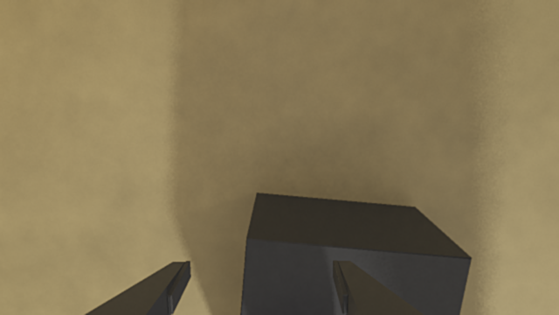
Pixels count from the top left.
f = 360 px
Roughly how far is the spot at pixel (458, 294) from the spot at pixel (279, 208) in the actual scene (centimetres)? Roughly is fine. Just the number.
13
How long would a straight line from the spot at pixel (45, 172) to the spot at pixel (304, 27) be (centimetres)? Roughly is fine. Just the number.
25
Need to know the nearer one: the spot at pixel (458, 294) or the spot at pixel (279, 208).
spot at pixel (458, 294)
